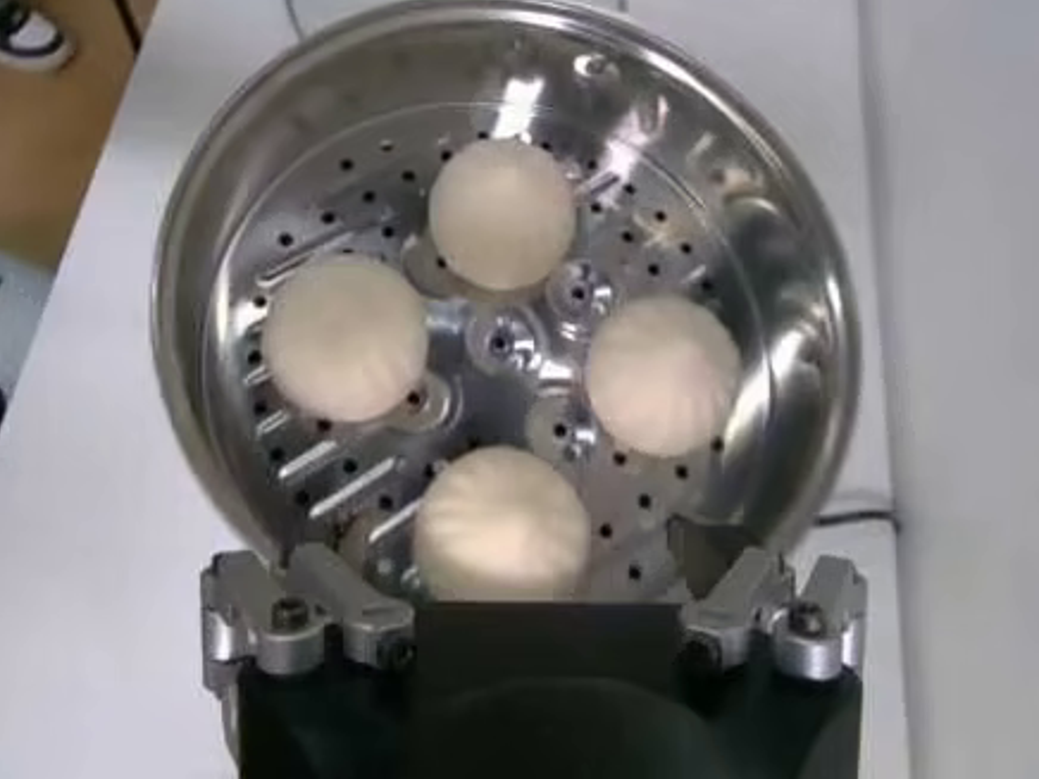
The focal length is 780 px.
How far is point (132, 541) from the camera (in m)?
0.469
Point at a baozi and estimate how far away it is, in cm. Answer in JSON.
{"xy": [501, 213], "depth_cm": 37.3}
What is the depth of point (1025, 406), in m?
0.468
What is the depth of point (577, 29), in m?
0.380
